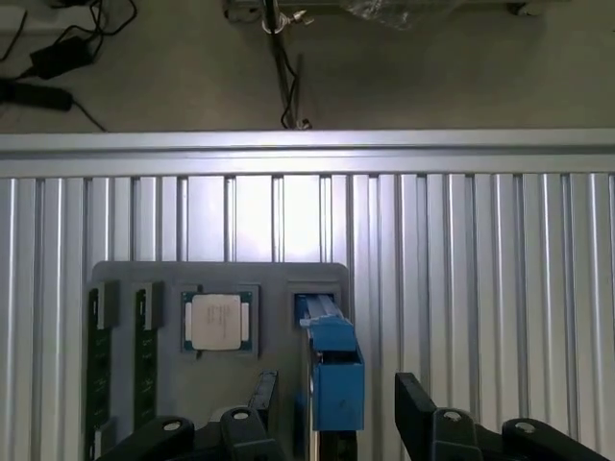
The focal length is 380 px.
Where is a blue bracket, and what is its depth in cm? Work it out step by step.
Location: (338, 369)
Opposite edges: (312, 365), (362, 357)
Span in pixels = sqrt((362 - 312)^2 + (365 - 357)^2) = 51 px
Real span ≈ 2.1 cm
Distance = focal length * real span / span in pixels = 380 * 2.1 / 51 = 15.6 cm
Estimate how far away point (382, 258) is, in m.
0.308
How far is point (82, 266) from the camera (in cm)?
30.8
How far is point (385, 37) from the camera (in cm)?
116.6
